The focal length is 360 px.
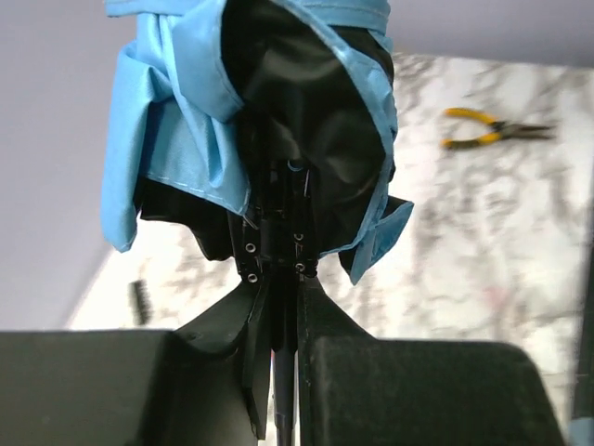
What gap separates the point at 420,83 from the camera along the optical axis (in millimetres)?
656

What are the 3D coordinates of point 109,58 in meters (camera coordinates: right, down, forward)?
(-0.301, -0.269, 0.571)

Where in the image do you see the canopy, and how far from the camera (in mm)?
(168, 139), 82 mm

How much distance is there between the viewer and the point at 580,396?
1.381 ft

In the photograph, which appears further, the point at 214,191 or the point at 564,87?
the point at 564,87

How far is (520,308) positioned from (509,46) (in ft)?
1.535

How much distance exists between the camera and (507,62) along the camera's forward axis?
63.4 centimetres

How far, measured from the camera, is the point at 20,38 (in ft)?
1.495

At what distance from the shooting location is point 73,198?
57.4 centimetres

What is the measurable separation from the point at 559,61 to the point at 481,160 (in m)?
0.259

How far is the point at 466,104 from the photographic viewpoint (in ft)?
2.021

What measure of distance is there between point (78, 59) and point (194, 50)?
1.932 ft

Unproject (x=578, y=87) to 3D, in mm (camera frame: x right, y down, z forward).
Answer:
(452, -226, 582)

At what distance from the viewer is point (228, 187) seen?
87 millimetres

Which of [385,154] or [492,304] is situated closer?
[385,154]

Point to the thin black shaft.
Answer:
(280,413)

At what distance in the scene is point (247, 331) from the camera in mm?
78

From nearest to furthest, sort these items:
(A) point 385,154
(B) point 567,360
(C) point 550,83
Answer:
(A) point 385,154, (B) point 567,360, (C) point 550,83

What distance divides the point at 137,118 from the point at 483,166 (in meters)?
0.588
